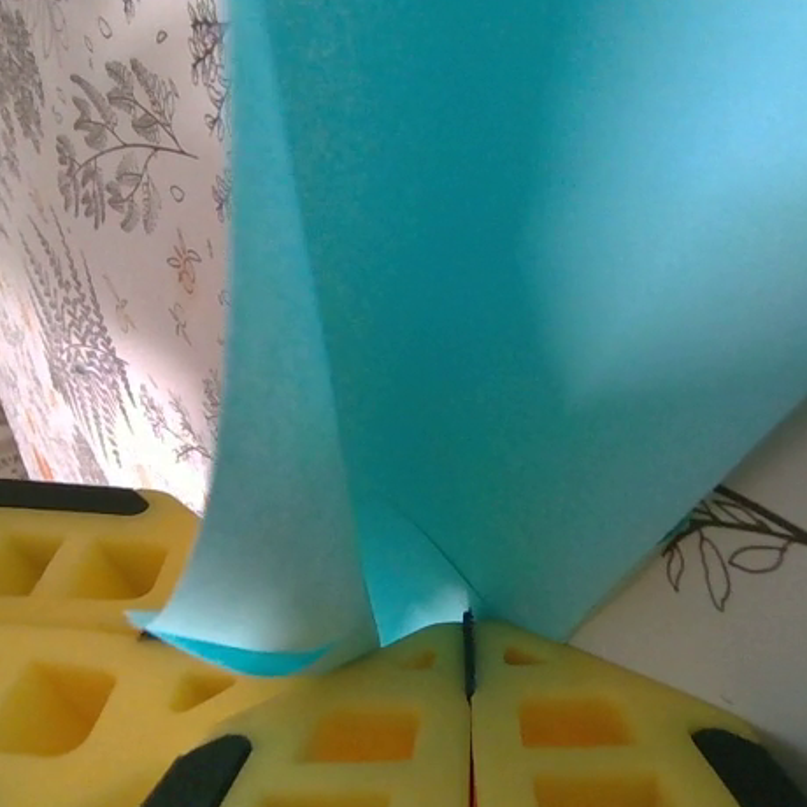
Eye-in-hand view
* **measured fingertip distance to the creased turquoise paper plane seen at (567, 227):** 6.1cm
